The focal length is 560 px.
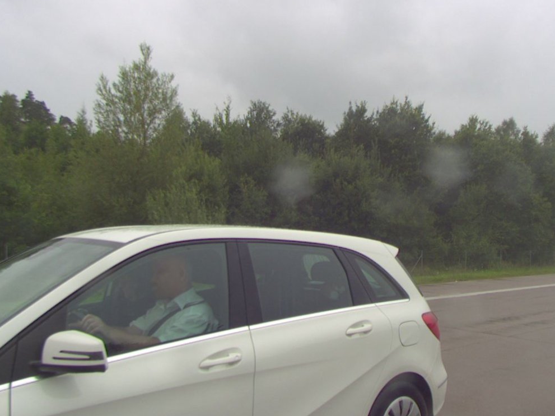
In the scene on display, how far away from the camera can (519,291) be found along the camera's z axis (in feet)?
50.2

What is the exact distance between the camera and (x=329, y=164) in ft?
129

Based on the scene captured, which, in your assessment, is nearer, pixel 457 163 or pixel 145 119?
pixel 145 119

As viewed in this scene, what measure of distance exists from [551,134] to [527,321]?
70.0m

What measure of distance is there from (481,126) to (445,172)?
1387cm

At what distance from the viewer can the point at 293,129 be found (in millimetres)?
49443

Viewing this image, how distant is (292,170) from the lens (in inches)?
1276

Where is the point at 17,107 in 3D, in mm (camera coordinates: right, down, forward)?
(-25669, -9464, 55751)

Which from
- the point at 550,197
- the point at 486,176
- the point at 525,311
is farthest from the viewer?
the point at 550,197

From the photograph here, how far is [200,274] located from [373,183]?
35.2 m

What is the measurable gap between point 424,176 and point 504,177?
746 cm

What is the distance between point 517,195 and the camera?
48.8 m

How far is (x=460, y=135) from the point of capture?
5581 cm

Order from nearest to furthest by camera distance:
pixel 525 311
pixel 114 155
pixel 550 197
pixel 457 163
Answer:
pixel 525 311 → pixel 114 155 → pixel 457 163 → pixel 550 197

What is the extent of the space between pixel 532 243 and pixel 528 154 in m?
13.2

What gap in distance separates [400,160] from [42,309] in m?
47.0

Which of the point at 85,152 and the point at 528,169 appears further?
the point at 528,169

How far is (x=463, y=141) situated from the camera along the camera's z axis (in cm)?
5599

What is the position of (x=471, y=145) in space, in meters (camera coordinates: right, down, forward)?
(19.47, -6.05, 55.92)

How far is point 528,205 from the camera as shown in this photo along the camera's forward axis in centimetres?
4940

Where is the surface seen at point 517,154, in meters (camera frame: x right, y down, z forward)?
(22.19, -4.72, 51.34)

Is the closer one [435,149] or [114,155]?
[114,155]

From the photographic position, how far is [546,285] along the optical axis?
17.2m
